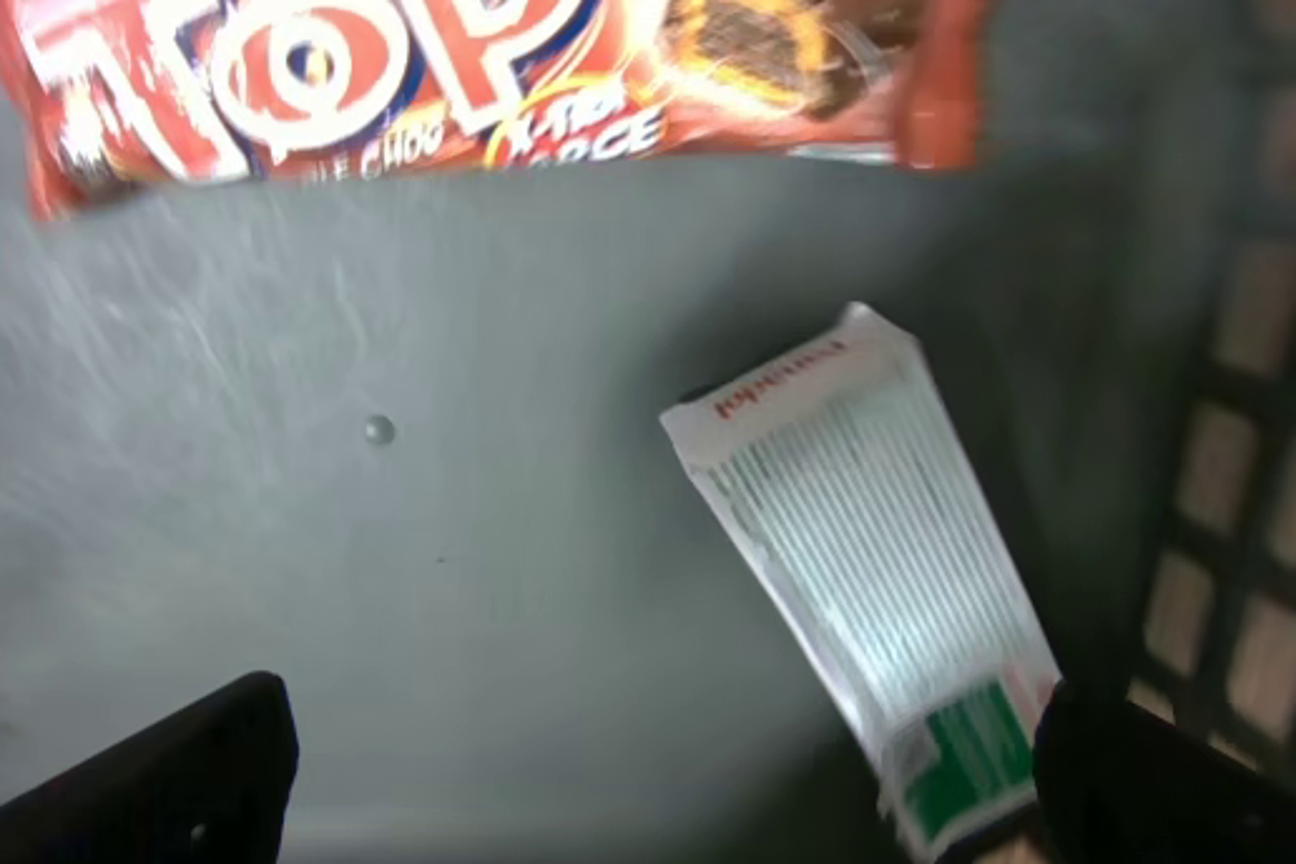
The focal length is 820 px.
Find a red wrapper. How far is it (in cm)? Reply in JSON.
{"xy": [197, 81], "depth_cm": 13.4}
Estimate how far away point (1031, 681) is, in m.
0.192
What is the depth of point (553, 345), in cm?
17.3
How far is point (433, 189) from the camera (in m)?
0.161
